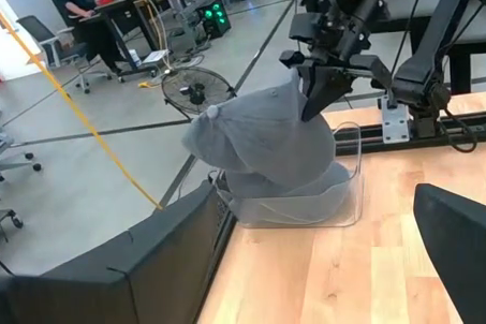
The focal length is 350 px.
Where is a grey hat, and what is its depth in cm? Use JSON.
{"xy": [249, 136], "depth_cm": 49.8}
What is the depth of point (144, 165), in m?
2.74
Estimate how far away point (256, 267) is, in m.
0.57
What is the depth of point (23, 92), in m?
5.19
